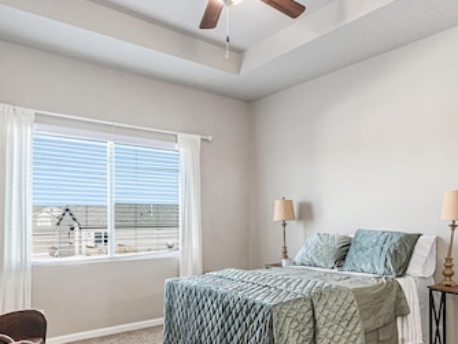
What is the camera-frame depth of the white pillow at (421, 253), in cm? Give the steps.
Opposite edges: (432, 235), (418, 277)
Physical size across the line of sight ≈ 36.1 cm
Apparent size = √((432 - 418)² + (277 - 235)²) = 44 px
Focal length ≈ 390 px
Distance = focal length · physical size / apparent size = 390 · 36.1 / 44 = 320.0 cm
